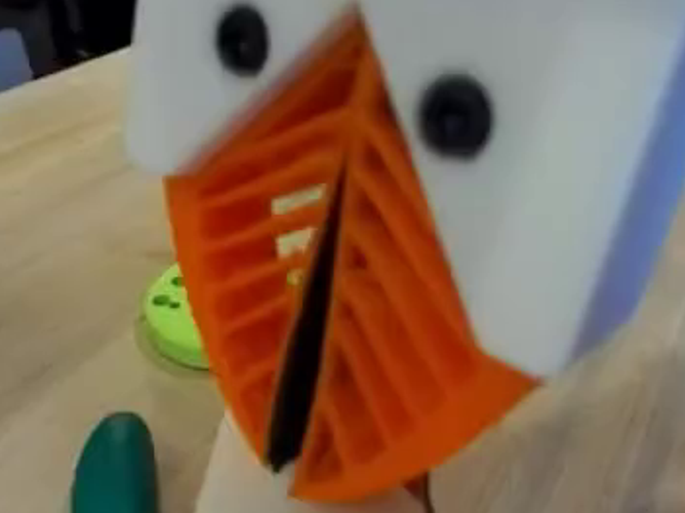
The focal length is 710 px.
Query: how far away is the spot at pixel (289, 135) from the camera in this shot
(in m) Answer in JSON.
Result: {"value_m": 0.13}
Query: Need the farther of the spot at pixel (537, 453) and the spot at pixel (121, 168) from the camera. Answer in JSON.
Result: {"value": "spot at pixel (121, 168)"}
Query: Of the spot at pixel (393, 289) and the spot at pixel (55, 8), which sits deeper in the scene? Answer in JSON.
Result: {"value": "spot at pixel (55, 8)"}
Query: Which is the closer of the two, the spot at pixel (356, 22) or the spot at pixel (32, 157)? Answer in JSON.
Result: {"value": "spot at pixel (356, 22)"}
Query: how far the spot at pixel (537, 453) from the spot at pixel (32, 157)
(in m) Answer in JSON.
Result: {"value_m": 0.45}
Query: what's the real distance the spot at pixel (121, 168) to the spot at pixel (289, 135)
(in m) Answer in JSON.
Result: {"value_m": 0.47}
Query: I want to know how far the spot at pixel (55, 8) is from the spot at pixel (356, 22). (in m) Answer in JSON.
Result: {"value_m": 2.52}
